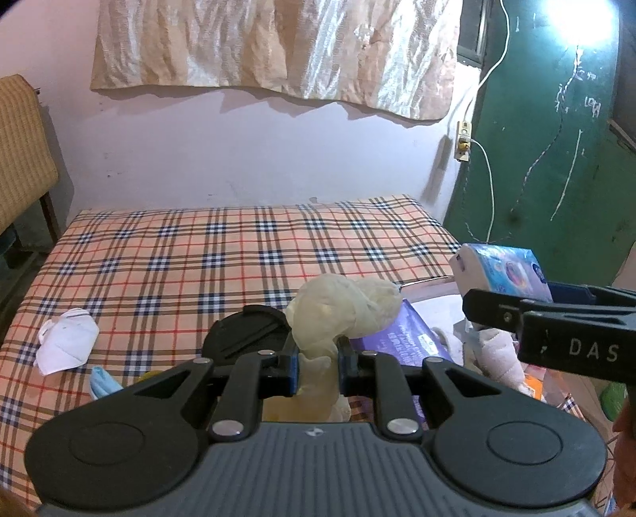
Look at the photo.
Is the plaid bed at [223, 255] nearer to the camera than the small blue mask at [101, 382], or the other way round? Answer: the small blue mask
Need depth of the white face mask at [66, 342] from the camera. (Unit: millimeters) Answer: 261 millimeters
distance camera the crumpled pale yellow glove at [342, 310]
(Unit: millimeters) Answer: 127 millimeters
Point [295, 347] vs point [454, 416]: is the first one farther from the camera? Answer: yes
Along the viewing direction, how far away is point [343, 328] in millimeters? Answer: 126 millimeters
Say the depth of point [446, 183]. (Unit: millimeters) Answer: 1181 millimeters
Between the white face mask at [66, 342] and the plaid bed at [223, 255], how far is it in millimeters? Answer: 297 millimeters
